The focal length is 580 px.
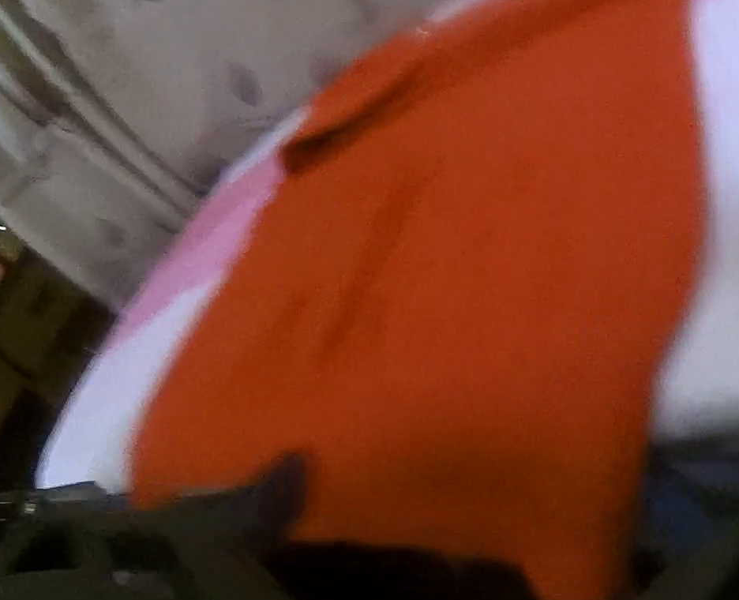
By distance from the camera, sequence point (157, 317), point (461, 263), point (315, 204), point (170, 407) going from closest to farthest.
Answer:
1. point (461, 263)
2. point (170, 407)
3. point (315, 204)
4. point (157, 317)

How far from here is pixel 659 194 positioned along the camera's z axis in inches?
6.35

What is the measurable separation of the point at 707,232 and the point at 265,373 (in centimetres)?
20.0

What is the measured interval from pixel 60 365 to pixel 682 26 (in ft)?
4.098

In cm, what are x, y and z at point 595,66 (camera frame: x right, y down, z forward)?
(10.5, -11.4, 25.4)

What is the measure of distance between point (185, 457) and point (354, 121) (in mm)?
307

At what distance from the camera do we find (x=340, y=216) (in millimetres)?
348

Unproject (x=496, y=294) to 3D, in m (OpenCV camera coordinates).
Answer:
(0.041, -0.002, 0.189)

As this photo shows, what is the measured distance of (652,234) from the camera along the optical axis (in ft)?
0.502

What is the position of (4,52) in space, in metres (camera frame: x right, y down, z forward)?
(-0.663, -0.431, 0.833)

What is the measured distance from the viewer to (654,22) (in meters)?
0.244

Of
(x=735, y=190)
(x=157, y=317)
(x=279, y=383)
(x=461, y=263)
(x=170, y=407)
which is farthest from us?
(x=157, y=317)

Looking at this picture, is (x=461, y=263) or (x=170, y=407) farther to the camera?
(x=170, y=407)

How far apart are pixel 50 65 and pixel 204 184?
13.93 inches

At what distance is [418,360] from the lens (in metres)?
0.194

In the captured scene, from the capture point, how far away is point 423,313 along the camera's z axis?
21.2cm

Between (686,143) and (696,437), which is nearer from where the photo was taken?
(696,437)

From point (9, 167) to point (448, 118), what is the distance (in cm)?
116.2

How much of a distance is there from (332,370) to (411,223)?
8.2 centimetres

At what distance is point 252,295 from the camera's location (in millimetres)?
363

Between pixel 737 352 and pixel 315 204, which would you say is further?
pixel 315 204

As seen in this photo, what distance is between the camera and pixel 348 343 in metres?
0.236

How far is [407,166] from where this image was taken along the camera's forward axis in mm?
333
